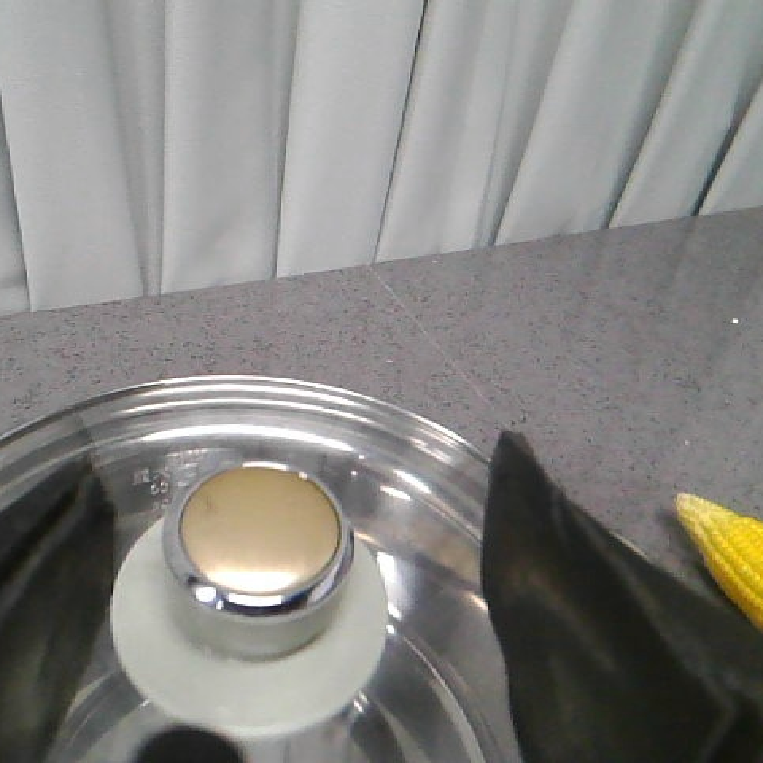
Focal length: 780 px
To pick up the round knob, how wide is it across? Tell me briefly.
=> 4.1 cm wide.
